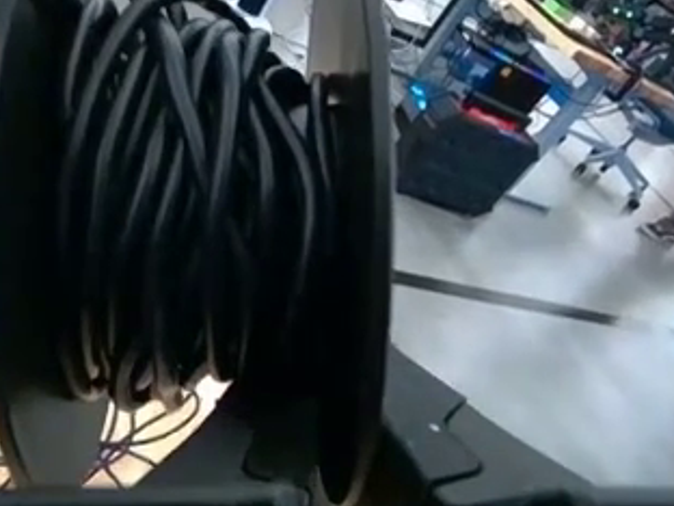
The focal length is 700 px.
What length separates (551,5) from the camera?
10.049 feet

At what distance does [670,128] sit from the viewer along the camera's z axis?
11.964ft

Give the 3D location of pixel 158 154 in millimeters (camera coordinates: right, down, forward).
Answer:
(-21, -12, 79)

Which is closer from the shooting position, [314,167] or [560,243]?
[314,167]

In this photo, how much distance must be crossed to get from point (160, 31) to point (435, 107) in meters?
2.769

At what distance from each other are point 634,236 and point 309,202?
4158 millimetres

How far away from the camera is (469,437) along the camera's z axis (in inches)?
2.68

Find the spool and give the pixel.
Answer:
(189, 234)

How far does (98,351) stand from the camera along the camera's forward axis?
0.276 ft

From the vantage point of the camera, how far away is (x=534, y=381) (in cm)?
230.1

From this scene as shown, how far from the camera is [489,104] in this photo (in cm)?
290.1

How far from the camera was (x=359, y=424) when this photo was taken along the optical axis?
2.97 inches

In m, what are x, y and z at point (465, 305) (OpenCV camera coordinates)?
(0.418, 0.175, 2.409)

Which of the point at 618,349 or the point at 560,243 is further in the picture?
the point at 560,243

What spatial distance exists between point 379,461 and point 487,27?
3.519 m

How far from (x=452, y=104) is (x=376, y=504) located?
108.27 inches

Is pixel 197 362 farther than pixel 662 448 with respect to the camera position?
No

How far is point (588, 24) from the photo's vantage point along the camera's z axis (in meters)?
3.140
